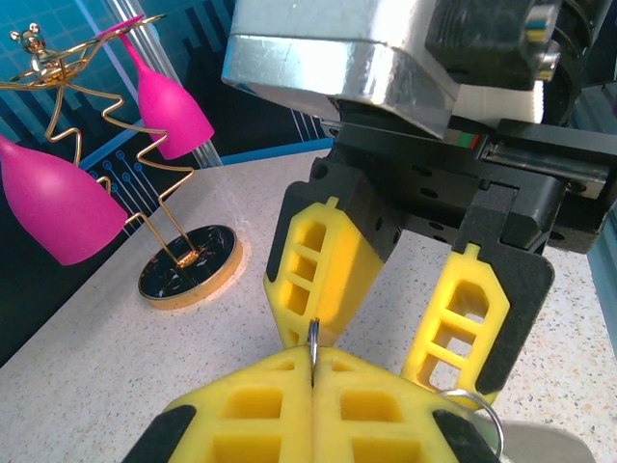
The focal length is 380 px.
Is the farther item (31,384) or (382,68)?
(31,384)

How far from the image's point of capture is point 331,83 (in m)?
0.068

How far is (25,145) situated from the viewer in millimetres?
574

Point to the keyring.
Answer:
[314, 340]

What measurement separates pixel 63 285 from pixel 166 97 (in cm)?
36.2

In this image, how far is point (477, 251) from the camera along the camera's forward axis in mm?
101

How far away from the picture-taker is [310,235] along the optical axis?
0.135 m

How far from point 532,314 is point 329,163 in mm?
78

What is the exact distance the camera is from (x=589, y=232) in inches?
4.32

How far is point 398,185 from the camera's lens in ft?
0.448

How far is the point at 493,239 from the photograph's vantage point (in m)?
0.100

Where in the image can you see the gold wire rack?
[183,261]

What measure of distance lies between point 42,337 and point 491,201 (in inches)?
25.41

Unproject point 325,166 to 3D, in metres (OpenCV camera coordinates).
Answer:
(0.006, -0.023, 0.135)

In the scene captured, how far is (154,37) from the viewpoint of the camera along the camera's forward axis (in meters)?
0.752

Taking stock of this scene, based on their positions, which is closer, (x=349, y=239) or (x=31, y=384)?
(x=349, y=239)

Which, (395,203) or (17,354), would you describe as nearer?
(395,203)

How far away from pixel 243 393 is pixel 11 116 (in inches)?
26.94

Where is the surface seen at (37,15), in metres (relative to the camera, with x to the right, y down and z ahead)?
(-0.436, -0.346, 0.599)
